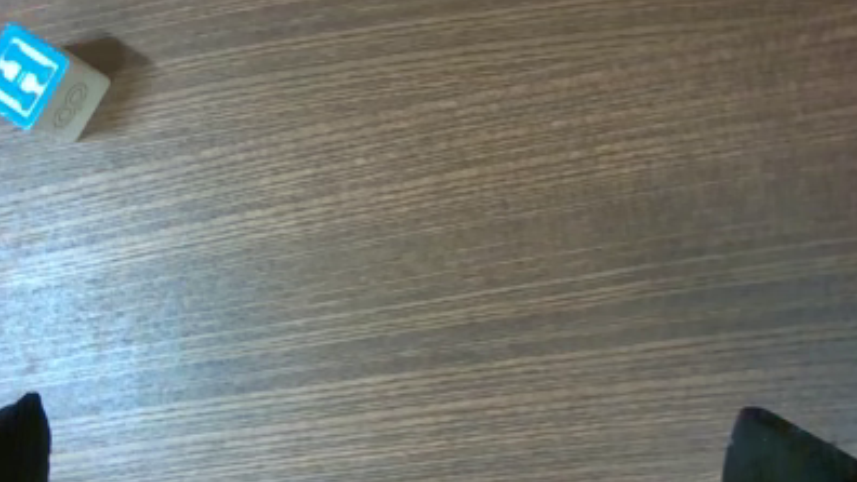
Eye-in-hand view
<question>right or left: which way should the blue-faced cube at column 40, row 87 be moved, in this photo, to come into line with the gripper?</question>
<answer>Right.</answer>
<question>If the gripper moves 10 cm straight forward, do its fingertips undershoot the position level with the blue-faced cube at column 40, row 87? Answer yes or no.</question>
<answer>Yes.</answer>
